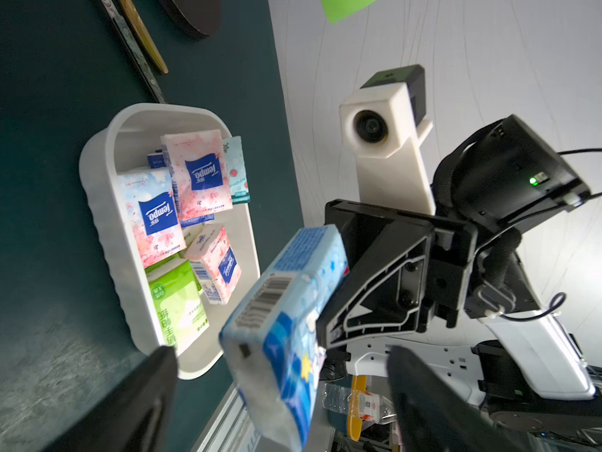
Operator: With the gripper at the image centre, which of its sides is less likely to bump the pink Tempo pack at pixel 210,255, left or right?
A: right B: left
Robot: A
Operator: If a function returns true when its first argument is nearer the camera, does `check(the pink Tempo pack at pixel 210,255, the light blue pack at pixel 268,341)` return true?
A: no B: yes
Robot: A
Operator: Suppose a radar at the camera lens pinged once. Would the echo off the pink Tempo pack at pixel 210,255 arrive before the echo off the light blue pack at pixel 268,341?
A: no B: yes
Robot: A
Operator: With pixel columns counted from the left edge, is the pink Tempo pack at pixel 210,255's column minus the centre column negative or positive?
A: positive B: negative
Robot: B
